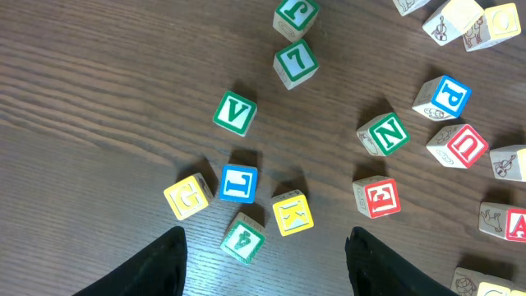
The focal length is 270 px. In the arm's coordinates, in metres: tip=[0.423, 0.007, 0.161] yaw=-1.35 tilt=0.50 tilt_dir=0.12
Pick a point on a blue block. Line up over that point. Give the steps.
Blue block: at (238, 186)
Going straight down, the gripper lands at: (254, 193)
Offset right in the picture ≈ -0.014 m
Offset up in the picture ≈ 0.006 m
Picture right, in the arm's axes = (cos(yaw), sin(yaw)) = (cos(-1.35), sin(-1.35)) = (0.219, -0.976)
Picture up, in the arm's axes = (-sin(yaw), cos(yaw)) = (0.976, 0.219)
Move = offset right × picture right + offset up × picture up = -0.014 × (0.219, -0.976) + 0.006 × (0.976, 0.219) = (0.003, 0.015) m
New position = tip + move = (0.423, 0.007) + (0.003, 0.015) = (0.426, 0.022) m
Length of the move = √(0.003² + 0.015²) = 0.015 m
Lined up already (within 0.02 m)? 0.015 < 0.02, so yes
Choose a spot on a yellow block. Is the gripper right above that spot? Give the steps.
Yellow block: at (291, 209)
Going straight down, the gripper lands at: (254, 193)
Offset right in the picture ≈ 0.032 m
Offset up in the picture ≈ -0.013 m
Picture right, in the arm's axes = (cos(yaw), sin(yaw)) = (cos(-1.35), sin(-1.35)) = (0.219, -0.976)
Picture up, in the arm's axes = (-sin(yaw), cos(yaw)) = (0.976, 0.219)
Move = offset right × picture right + offset up × picture up = 0.032 × (0.219, -0.976) + (-0.013) × (0.976, 0.219) = (-0.006, -0.034) m
New position = tip + move = (0.423, 0.007) + (-0.006, -0.034) = (0.417, -0.027) m
Length of the move = √((-0.006)² + (-0.034)²) = 0.035 m
Lined up (within 0.02 m)? 0.035 ≥ 0.02, so no
